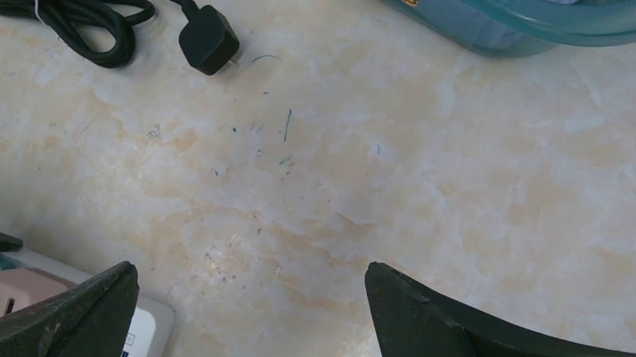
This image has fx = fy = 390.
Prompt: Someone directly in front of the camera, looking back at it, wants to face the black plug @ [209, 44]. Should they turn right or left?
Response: right

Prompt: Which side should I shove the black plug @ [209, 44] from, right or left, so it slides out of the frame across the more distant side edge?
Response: left

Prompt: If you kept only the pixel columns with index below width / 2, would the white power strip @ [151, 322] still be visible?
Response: yes

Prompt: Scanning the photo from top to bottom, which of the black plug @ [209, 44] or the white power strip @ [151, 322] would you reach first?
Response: the black plug

